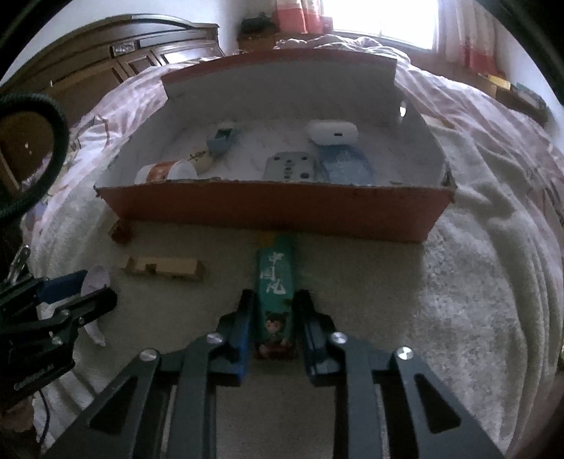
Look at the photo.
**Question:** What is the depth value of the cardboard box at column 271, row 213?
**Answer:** 13.2 cm

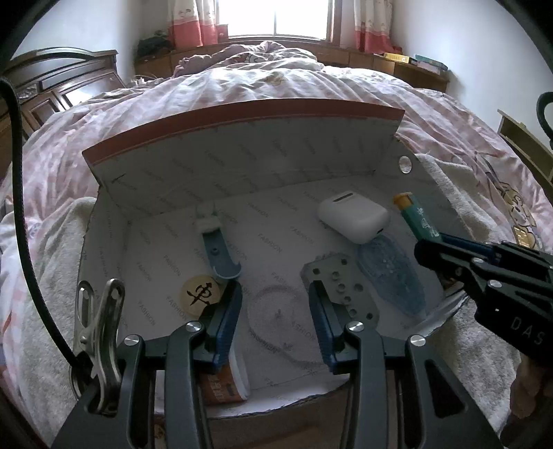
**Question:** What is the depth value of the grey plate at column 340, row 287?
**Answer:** 14.2 cm

